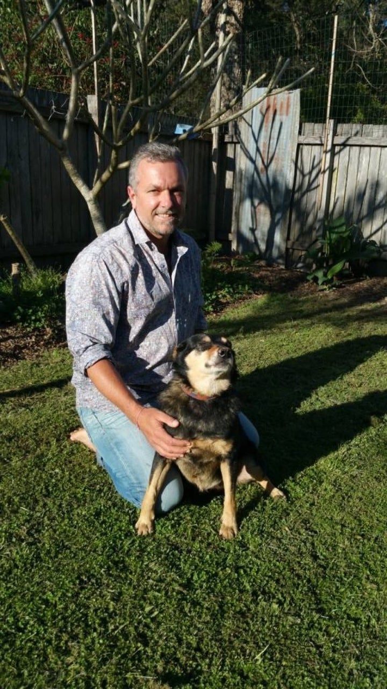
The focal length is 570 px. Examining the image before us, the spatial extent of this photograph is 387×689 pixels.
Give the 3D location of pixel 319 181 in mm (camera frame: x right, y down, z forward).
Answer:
(1930, -2498, 8688)

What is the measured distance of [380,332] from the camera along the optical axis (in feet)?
21.1

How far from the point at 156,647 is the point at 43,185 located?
6.02 metres

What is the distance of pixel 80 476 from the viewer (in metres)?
3.44

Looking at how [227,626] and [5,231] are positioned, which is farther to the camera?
[5,231]

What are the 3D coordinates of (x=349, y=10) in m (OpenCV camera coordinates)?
(3.62, -7.74, 13.17)

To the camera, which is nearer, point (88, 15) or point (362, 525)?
point (362, 525)

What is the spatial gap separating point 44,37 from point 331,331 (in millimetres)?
6633

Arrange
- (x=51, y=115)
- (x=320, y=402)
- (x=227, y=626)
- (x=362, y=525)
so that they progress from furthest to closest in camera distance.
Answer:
(x=51, y=115), (x=320, y=402), (x=362, y=525), (x=227, y=626)

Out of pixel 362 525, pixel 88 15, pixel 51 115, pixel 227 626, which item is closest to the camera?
pixel 227 626

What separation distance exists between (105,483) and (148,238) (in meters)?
1.46

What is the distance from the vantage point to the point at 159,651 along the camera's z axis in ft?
7.26

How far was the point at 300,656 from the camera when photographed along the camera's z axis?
221cm

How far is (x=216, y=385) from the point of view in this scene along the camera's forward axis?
116 inches

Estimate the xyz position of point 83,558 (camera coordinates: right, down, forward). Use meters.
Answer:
(-0.53, 1.02, 2.72)

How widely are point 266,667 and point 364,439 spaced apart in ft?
7.06

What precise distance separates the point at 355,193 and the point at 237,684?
7.71m

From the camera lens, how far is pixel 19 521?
298cm

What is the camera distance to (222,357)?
2.83 metres

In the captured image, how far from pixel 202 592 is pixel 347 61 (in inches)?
349

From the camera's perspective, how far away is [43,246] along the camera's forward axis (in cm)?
721

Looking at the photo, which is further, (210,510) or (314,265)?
(314,265)

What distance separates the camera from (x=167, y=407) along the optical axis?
118 inches
